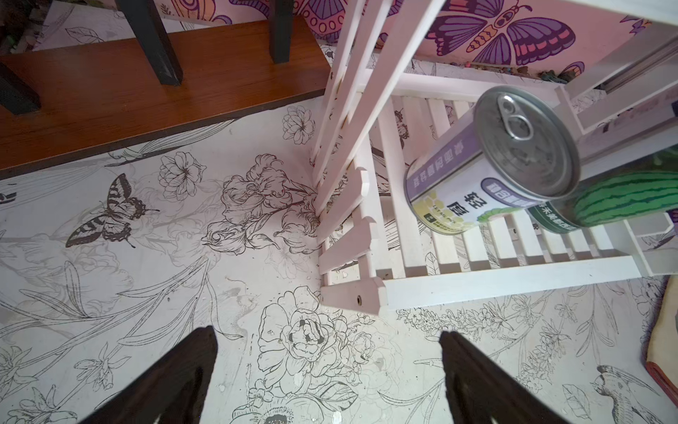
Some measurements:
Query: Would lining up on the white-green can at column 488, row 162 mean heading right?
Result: Yes
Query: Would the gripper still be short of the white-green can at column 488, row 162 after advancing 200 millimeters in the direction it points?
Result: No
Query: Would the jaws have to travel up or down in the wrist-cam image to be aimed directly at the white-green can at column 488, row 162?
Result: Up
